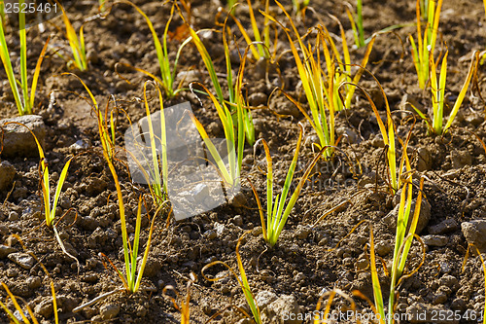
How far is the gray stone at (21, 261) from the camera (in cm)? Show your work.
Edges: (10, 253), (31, 267)
Real size: about 3.1 cm
Size in pixels = sqrt((31 - 10)^2 + (267 - 253)^2) = 25 px
Focal length: about 1600 px
Distance = focal length * real size / size in pixels = 1600 * 3.1 / 25 = 198.4 cm
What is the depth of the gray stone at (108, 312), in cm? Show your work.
Edges: (99, 311), (119, 311)
Real size: about 2.4 cm
Size in pixels = 119 - 99 = 20 px
Distance = focal length * real size / size in pixels = 1600 * 2.4 / 20 = 192.0 cm
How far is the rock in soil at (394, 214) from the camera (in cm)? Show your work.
Edges: (382, 218), (430, 218)
Real size: about 5.9 cm
Size in pixels = 430 - 382 = 48 px
Distance = focal length * real size / size in pixels = 1600 * 5.9 / 48 = 196.7 cm
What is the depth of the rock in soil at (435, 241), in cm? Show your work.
Edges: (421, 238), (449, 240)
Real size: about 3.4 cm
Size in pixels = sqrt((449 - 421)^2 + (240 - 238)^2) = 28 px
Distance = focal length * real size / size in pixels = 1600 * 3.4 / 28 = 194.3 cm
